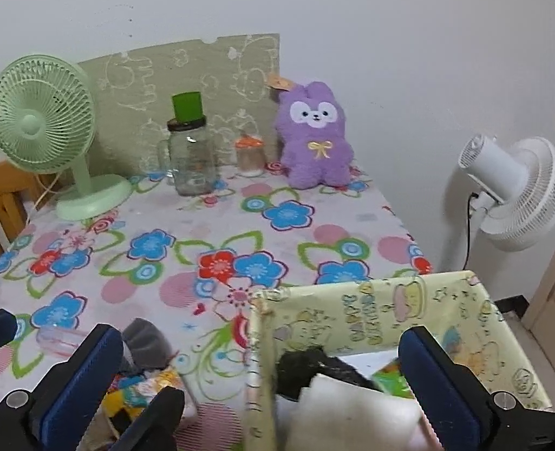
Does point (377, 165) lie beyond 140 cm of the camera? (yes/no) no
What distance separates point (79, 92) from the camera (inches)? About 16.7 in.
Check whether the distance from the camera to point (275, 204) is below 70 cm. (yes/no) yes
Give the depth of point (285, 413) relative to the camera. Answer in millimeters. About 246 mm from the camera.
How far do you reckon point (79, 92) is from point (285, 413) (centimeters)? approx 51.2 cm
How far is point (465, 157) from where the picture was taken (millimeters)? That's 655 mm.
